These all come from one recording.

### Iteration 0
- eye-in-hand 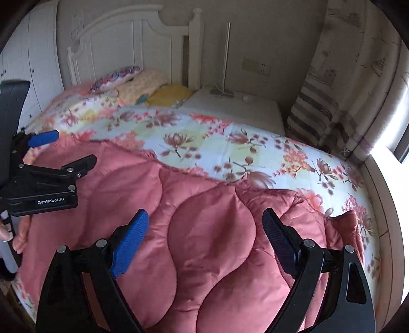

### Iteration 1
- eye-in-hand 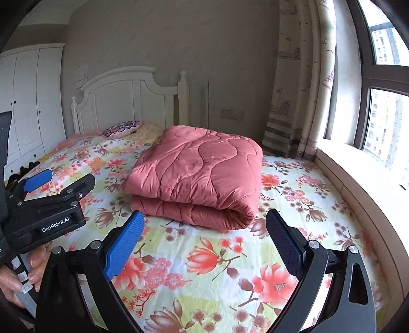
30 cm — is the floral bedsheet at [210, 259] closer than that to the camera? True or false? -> true
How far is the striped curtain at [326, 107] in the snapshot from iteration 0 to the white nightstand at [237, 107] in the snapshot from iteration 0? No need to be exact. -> approximately 49 cm
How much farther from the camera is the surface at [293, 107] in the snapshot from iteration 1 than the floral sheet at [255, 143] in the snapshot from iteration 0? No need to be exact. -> 45 cm
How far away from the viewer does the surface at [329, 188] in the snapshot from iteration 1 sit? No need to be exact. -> approximately 34 cm
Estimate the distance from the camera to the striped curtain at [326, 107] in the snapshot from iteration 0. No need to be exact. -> approximately 51 cm
